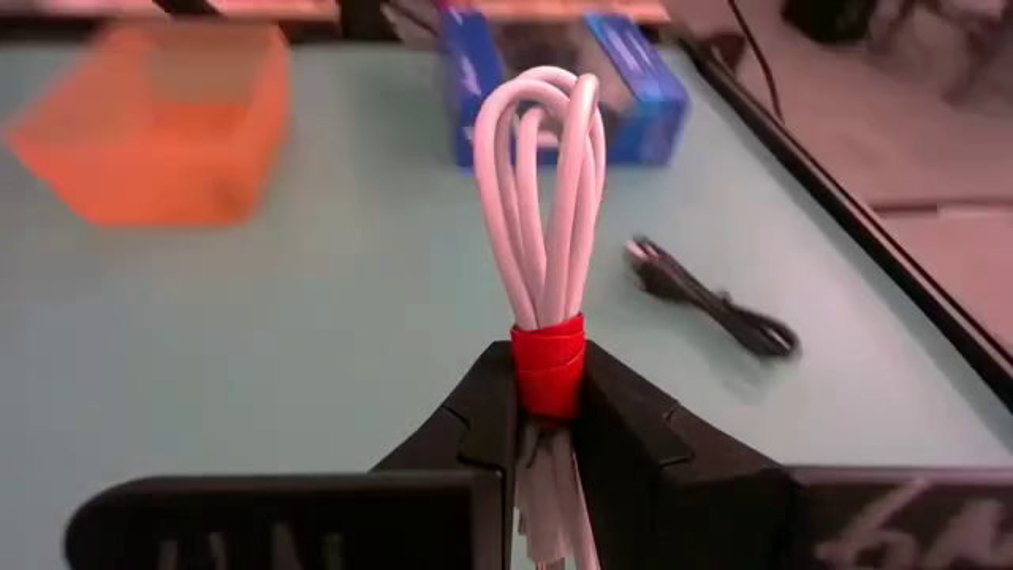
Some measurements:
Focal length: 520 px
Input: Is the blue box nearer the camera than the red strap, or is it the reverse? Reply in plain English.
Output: The red strap is in front.
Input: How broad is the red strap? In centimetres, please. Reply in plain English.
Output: Close to 1.2 cm.
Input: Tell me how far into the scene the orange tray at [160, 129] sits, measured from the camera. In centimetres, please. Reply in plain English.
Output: Depth: 42.9 cm.
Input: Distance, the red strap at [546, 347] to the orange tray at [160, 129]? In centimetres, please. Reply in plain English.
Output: About 47.4 cm, straight-line.
